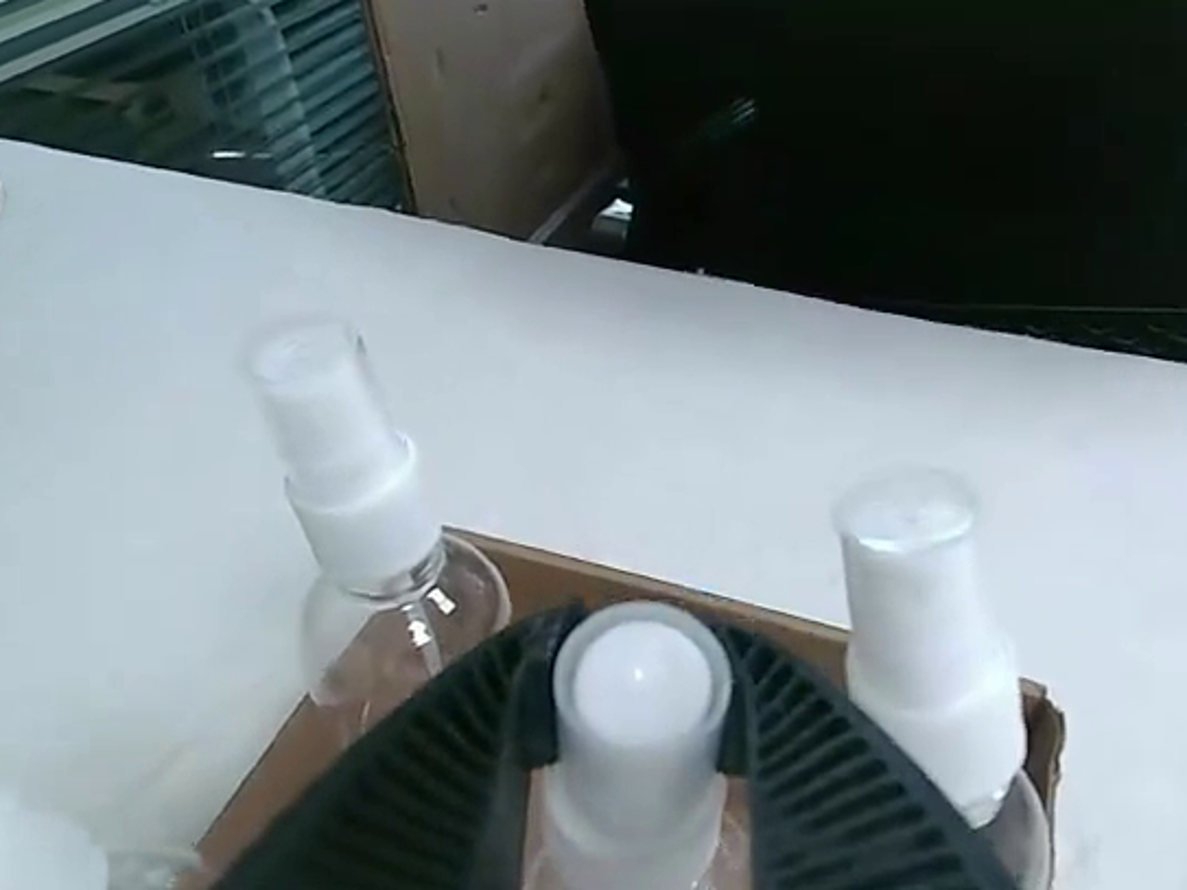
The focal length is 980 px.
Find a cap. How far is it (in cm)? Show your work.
Pixel: (641, 676)
Edges: (561, 754), (716, 761)
Size in the image = sqrt((716 - 561)^2 + (761 - 754)^2) = 155 px
Actual size ≈ 1.9 cm
Distance from the camera = focal length * actual size / size in the image = 980 * 1.9 / 155 = 12.0 cm
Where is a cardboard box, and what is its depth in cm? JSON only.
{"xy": [545, 582], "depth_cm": 26.2}
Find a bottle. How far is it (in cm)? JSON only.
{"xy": [403, 595], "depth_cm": 17.9}
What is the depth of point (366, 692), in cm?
18.9
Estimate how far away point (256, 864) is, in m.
0.089
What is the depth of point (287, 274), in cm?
44.3
